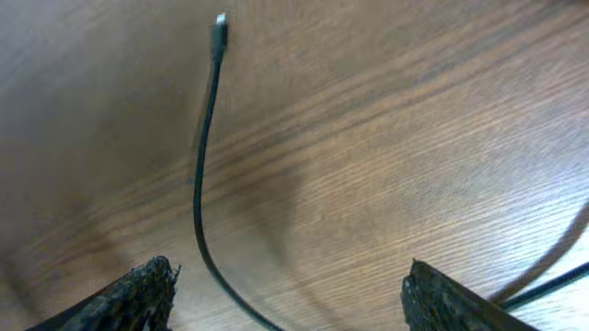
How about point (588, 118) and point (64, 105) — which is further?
point (64, 105)

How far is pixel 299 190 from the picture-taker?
0.19 metres

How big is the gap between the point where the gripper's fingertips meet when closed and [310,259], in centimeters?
9.3

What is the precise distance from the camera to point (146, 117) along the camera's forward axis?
0.22 m

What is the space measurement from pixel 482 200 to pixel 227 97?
0.17 m

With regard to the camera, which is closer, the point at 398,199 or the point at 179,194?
the point at 398,199

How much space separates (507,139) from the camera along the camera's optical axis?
15.5cm

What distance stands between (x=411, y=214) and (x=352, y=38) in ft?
0.36

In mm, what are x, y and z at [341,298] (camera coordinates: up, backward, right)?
(-80, -178, 30)

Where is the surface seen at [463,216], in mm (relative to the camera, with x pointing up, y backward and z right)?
(-28, -161, 93)

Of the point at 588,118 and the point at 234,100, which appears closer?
the point at 588,118

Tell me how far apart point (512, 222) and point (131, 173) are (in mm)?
248

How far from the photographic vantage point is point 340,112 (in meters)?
0.18

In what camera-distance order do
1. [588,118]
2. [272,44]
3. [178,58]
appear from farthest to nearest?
[178,58] → [272,44] → [588,118]

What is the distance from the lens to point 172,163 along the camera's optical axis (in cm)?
21.5

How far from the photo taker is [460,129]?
16.2 centimetres

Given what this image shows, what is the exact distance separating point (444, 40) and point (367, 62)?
0.138 feet

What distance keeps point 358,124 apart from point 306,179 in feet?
0.15

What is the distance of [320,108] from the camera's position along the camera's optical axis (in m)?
0.18

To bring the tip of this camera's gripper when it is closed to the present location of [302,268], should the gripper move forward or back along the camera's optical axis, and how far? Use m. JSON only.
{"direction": "forward", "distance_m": 0.091}

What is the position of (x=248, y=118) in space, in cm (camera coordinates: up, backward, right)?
(3.1, -19.8, -2.8)

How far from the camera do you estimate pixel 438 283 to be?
0.08 m

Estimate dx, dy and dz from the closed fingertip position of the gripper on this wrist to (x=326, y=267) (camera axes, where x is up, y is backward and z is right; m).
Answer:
(-0.028, -0.087, 0.021)

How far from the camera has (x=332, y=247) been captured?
0.18m

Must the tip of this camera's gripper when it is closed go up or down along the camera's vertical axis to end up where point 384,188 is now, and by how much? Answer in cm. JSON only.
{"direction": "up", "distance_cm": 2.1}

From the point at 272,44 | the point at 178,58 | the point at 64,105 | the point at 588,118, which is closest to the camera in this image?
the point at 588,118

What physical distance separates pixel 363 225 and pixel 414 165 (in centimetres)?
4.6
